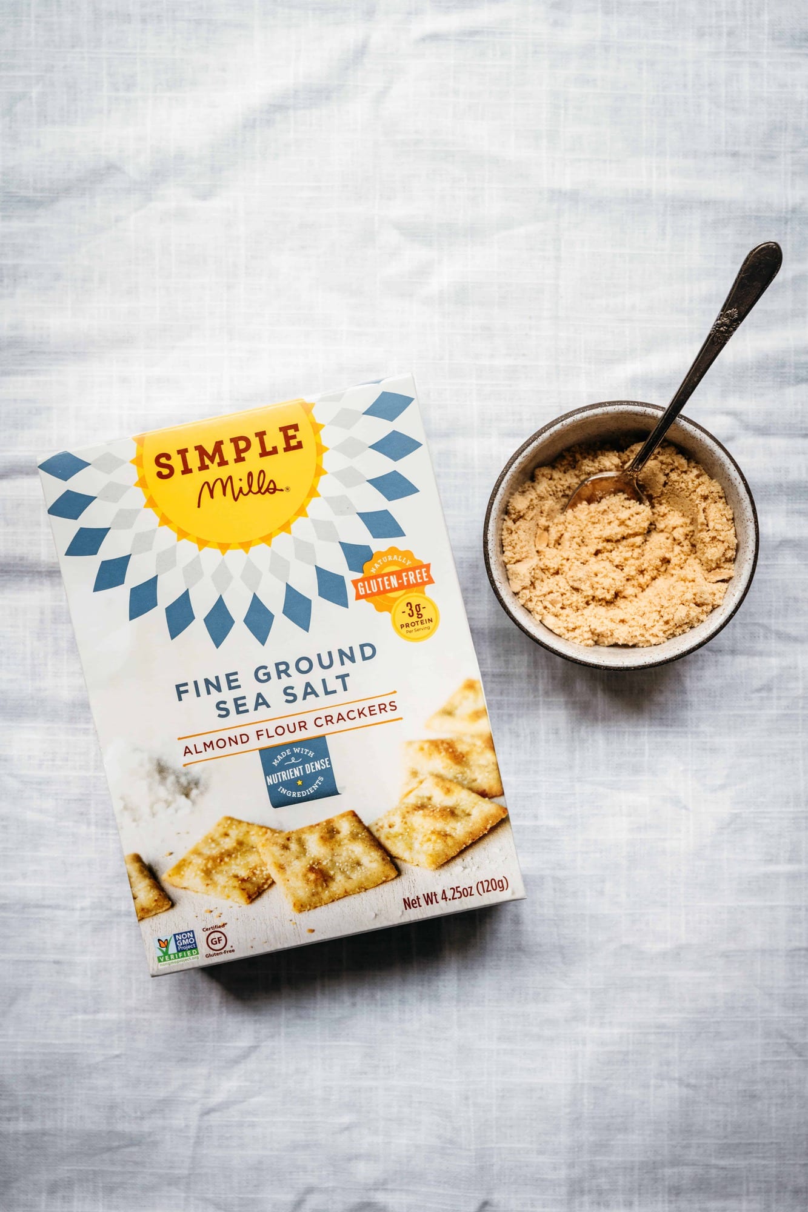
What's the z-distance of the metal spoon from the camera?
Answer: 0.393 meters.
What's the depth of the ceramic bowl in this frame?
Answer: 0.426 meters.
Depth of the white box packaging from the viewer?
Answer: 0.402 meters.
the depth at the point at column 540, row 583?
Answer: 0.423 meters.
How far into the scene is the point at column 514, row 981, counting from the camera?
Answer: 0.451 meters.
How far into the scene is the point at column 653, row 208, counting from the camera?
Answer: 0.455 meters.
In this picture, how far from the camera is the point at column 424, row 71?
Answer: 0.452 meters.
